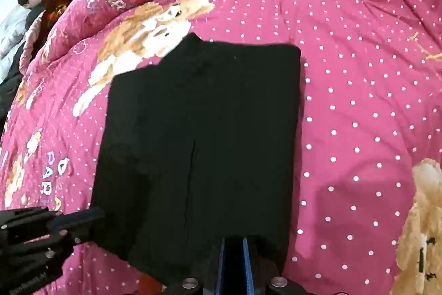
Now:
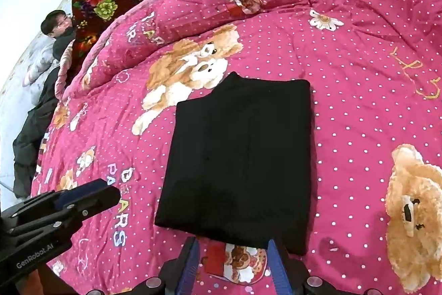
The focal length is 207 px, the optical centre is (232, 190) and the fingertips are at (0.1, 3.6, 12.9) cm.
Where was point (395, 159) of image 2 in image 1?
[415, 180]
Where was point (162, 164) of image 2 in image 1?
[94, 157]
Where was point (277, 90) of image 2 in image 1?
[249, 56]
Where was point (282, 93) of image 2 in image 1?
[257, 59]
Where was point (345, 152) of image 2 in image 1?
[349, 163]
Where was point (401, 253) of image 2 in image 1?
out of view
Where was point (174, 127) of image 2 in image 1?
[107, 107]
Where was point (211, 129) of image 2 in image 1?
[150, 111]
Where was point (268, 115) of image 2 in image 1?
[231, 92]
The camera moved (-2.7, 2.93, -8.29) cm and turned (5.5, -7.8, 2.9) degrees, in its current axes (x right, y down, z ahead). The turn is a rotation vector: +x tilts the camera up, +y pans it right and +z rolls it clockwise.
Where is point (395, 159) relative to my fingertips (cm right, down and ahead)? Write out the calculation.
Match in image 1: (415, 180)
Lens distortion: too large to triangulate
Depth by eye ≈ 17.1 cm
Right of the camera ≈ 17.7 cm
Down from the camera ≈ -3.3 cm
From the fingertips = (right, down, depth) − fingertips = (17.7, -3.3, 17.1) − (0.1, 3.6, 12.9) = (17.6, -6.9, 4.2) cm
Between the fingers? no
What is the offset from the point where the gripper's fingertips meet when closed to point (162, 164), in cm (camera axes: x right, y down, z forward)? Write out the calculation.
Match in image 1: (94, 157)
Lens distortion: too large to triangulate
Depth by eye ≈ 31.6 cm
Right of the camera ≈ -11.2 cm
Down from the camera ≈ -4.1 cm
From the fingertips = (right, down, depth) − fingertips = (-11.2, -4.1, 31.6) − (0.1, 3.6, 12.9) = (-11.3, -7.7, 18.7) cm
Between the fingers? no
